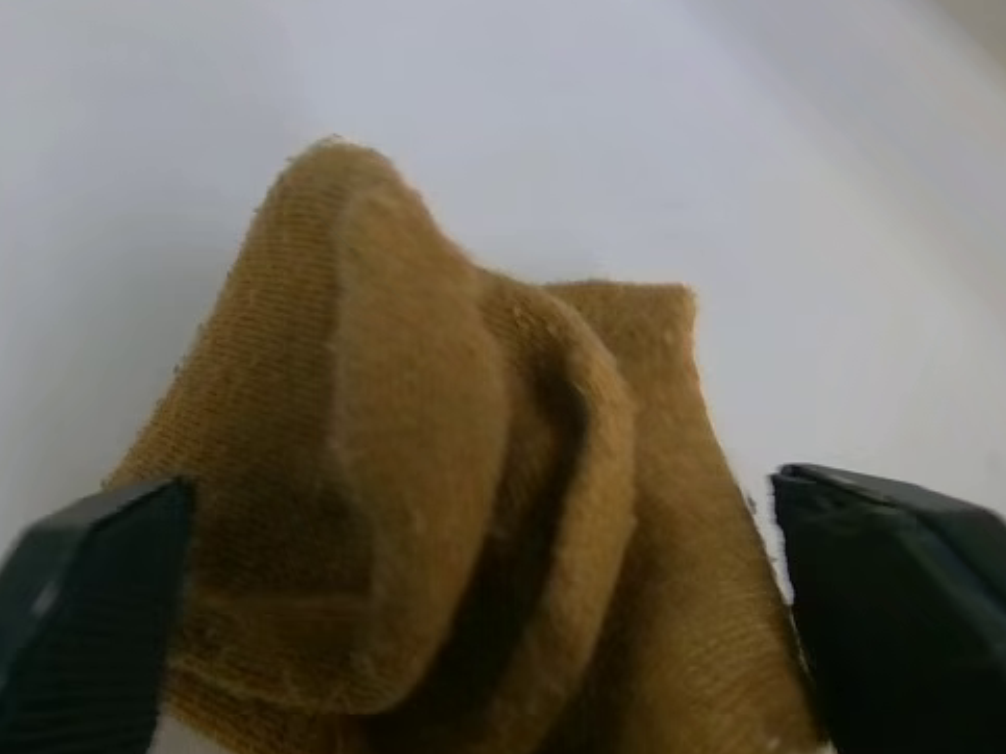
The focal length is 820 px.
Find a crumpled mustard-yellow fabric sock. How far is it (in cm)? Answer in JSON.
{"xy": [448, 600], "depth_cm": 8.2}
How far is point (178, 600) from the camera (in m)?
0.089
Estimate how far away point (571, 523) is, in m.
0.084
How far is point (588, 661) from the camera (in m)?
0.085
